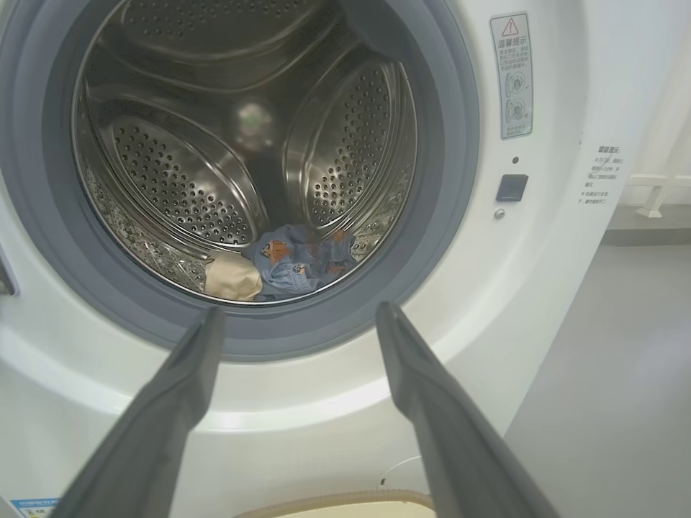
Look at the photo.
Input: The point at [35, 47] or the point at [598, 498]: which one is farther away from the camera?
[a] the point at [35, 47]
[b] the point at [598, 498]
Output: [b]
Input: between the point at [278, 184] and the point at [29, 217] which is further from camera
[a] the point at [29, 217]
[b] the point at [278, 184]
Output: [b]
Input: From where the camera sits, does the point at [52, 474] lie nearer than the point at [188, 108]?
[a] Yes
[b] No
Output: [a]
